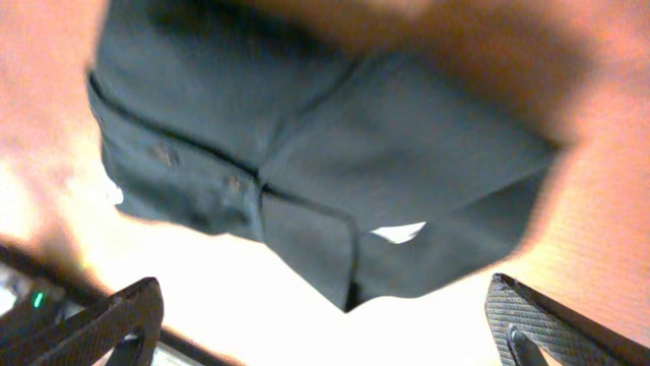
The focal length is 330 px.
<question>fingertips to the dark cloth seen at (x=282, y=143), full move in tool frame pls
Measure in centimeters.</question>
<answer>left: 2.4, up: 1.1, forward: 11.4</answer>
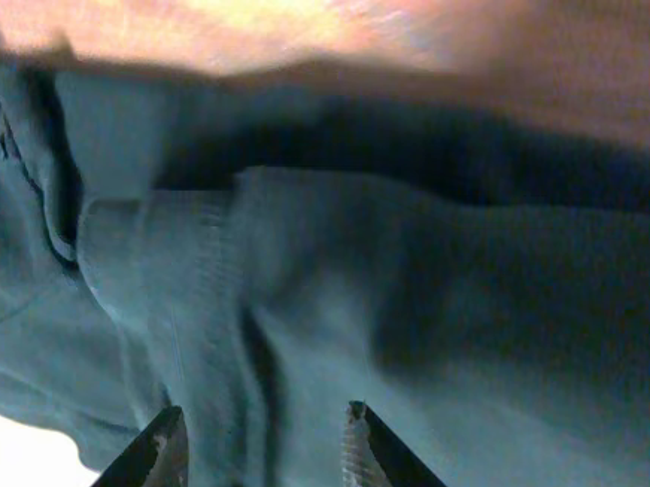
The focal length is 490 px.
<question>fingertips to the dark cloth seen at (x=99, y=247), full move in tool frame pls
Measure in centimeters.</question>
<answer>left: 4.7, up: 1.8, forward: 5.7</answer>
